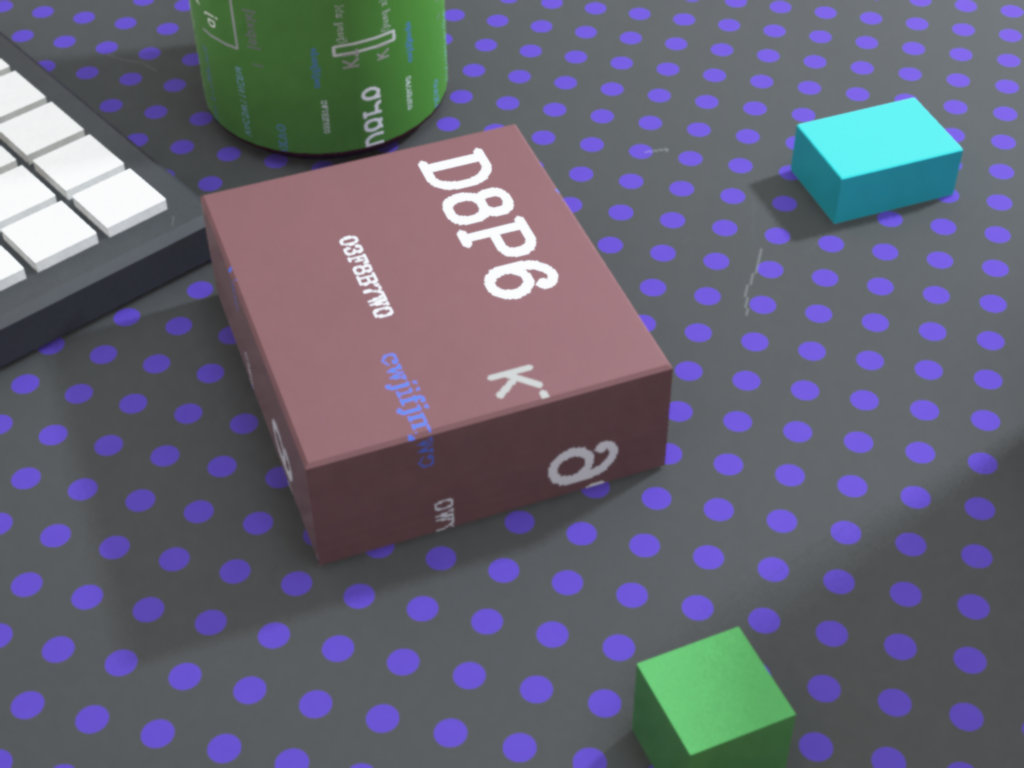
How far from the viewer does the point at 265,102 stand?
0.412 metres

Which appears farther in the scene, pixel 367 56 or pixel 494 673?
pixel 367 56

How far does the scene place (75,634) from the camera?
0.318 m

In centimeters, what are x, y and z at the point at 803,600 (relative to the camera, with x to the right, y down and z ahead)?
(5.8, 4.3, 32.2)

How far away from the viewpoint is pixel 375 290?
1.129 ft

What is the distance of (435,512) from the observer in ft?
1.085

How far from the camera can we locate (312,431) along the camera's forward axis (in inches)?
12.39

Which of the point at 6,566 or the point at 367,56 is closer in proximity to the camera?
the point at 6,566

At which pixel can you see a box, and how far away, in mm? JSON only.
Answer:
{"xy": [433, 340], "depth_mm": 333}

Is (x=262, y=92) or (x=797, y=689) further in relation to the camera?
(x=262, y=92)

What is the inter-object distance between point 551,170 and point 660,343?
0.231 ft

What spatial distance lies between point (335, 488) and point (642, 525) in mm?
65

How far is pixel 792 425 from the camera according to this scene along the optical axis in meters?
0.357

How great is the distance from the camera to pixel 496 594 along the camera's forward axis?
32.4 cm

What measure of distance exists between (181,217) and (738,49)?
17.1 cm

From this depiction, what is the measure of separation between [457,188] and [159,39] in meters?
0.145

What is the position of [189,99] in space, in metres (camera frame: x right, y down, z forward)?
(-0.089, -0.078, 0.447)

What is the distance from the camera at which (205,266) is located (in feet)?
1.302
